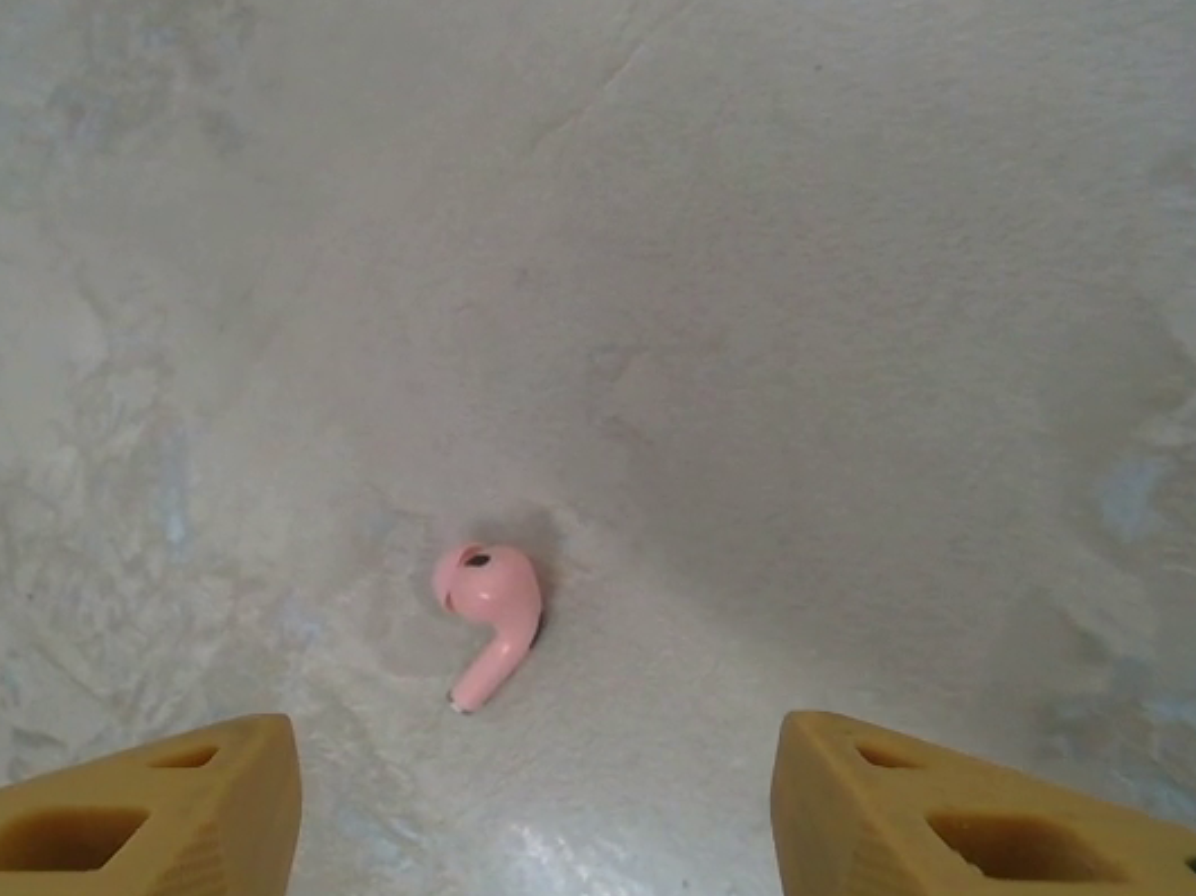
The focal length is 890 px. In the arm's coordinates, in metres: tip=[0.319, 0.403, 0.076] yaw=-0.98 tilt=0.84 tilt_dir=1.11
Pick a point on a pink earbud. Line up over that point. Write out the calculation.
Pink earbud: pixel (487, 586)
Going straight down, the gripper lands at: (718, 717)
Error right in the image ≈ -0.037 m
Error up in the image ≈ 0.021 m
Image right, in the arm's axes = (cos(yaw), sin(yaw)) = (cos(-0.98), sin(-0.98)) = (0.557, -0.830)
Image up, in the arm's axes = (-sin(yaw), cos(yaw)) = (0.830, 0.557)
Move = error right · image right + error up · image up = -0.037 · (0.557, -0.830) + 0.021 · (0.830, 0.557) = (-0.003, 0.042) m
Goal = tip + move = (0.319, 0.403) + (-0.003, 0.042) = (0.316, 0.445) m
Length of the move = √((-0.003)² + 0.042²) = 0.042 m
Lined up before moving (within 0.02 m)? 0.042 ≥ 0.02, so no
